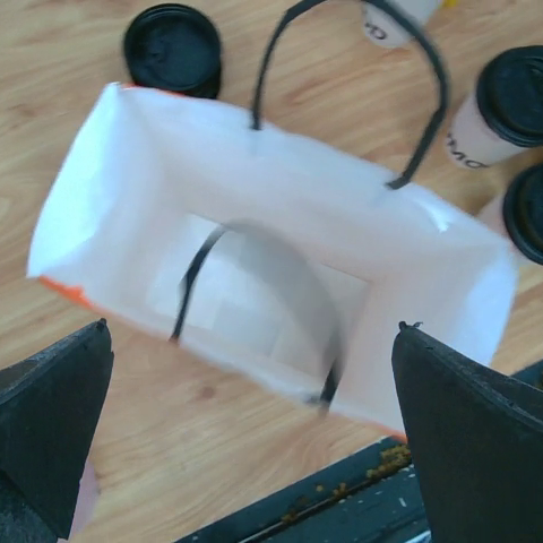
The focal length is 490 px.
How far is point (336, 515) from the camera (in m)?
0.47
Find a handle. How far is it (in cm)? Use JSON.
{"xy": [398, 181], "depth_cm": 24.6}
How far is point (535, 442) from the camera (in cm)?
7.5
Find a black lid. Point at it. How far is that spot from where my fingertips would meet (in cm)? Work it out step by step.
Where the fingertips would meet: at (251, 333), depth ≈ 14.9 cm
Black lid: at (172, 40), depth ≈ 46.3 cm
Ahead = object depth - fingertip depth = 46.3 - 14.9 = 31.4 cm
Right of the fingertips ≈ -7.9 cm
Down from the fingertips ≈ -24.2 cm
Straight-line distance = √(ahead² + right² + down²) = √(31.4² + (-7.9)² + (-24.2)²) = 40.4 cm
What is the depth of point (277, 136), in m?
0.26
